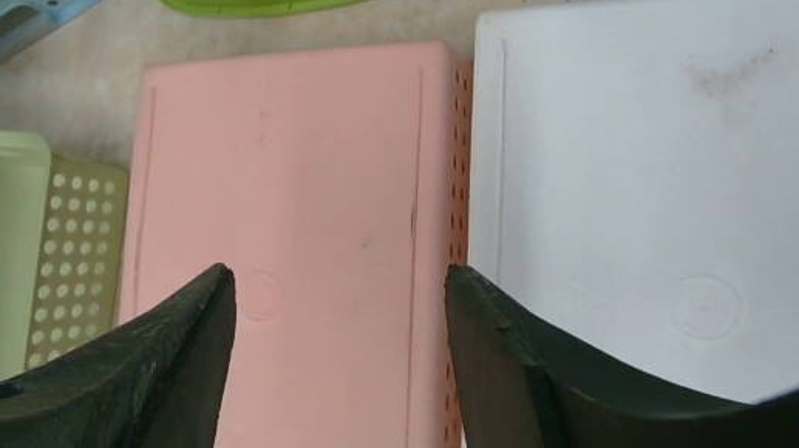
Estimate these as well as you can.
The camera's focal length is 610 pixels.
What's the approach-axis offset to the pink container at (305,169) from the fingertips, in centimeters? Answer in a sentence. Answer: Depth-wise, along the approach, the pink container at (305,169) lies in front of the fingers by 13.1 cm.
Horizontal alignment with the pink container at (305,169) requires moving which way, left or right? Answer in a sentence. Answer: The lateral correction needed for the pink container at (305,169) is to the left.
